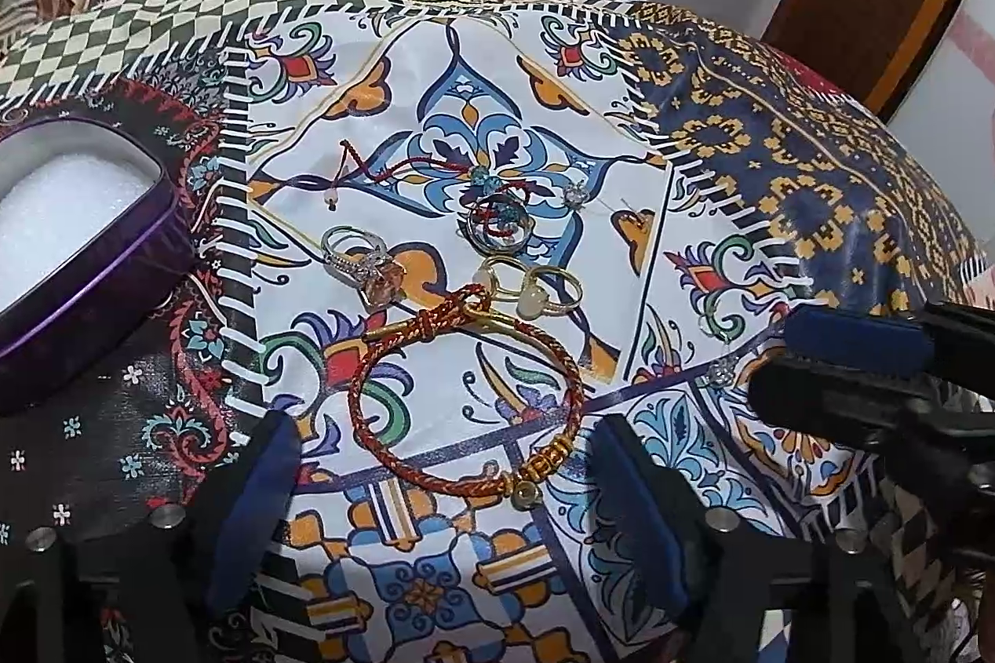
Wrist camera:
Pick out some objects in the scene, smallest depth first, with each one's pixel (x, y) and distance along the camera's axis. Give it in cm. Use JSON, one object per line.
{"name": "red braided bracelet", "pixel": [468, 304], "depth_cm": 14.7}
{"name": "silver ring", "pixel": [377, 276], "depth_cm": 14.9}
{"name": "gold ring", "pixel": [534, 301], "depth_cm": 15.0}
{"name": "gold ring", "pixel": [486, 276], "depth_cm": 15.5}
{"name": "silver ring", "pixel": [509, 234], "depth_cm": 16.8}

